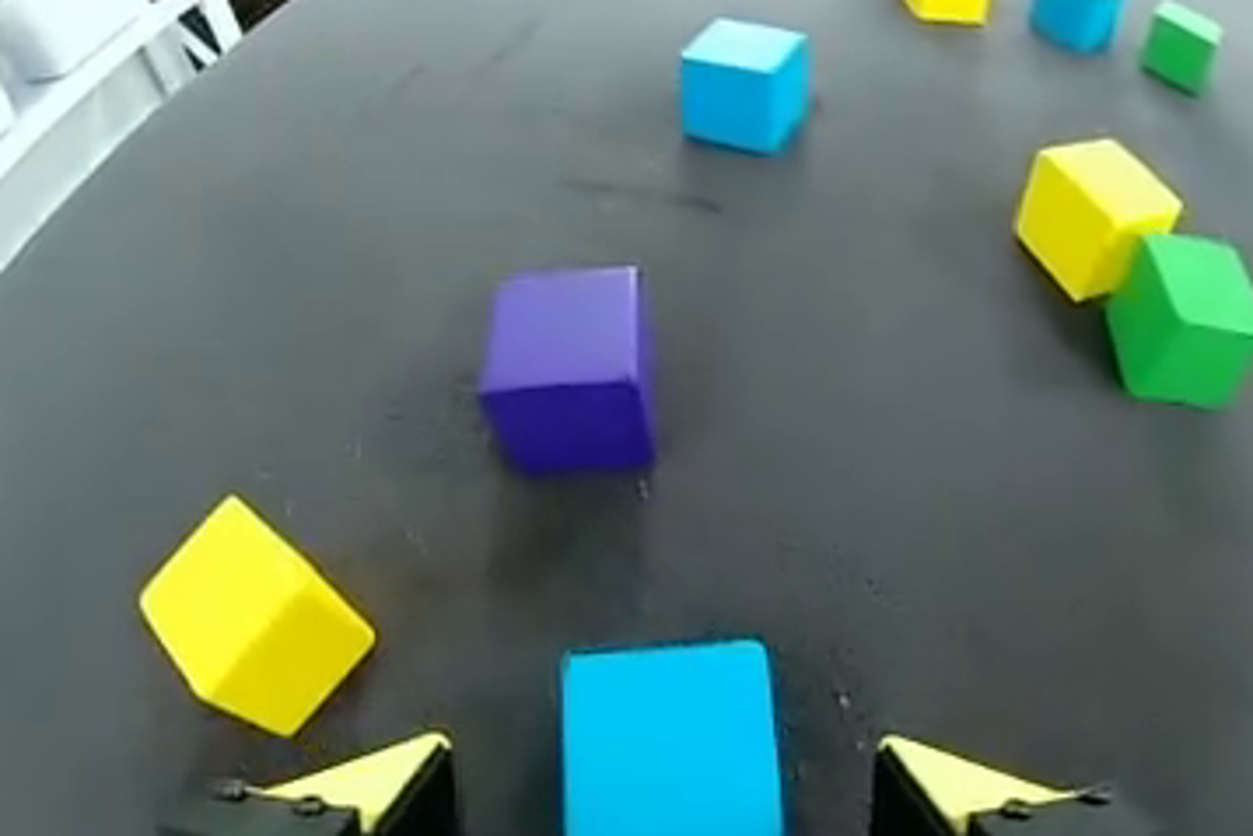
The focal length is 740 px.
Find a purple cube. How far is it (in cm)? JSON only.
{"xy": [565, 369], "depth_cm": 13.4}
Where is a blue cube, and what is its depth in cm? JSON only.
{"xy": [670, 746], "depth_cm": 10.5}
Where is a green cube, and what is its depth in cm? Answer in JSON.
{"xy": [1188, 313], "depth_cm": 13.0}
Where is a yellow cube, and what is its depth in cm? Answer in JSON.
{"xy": [260, 617], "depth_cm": 11.3}
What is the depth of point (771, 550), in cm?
14.4
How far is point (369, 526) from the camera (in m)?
0.154
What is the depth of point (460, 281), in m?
0.190
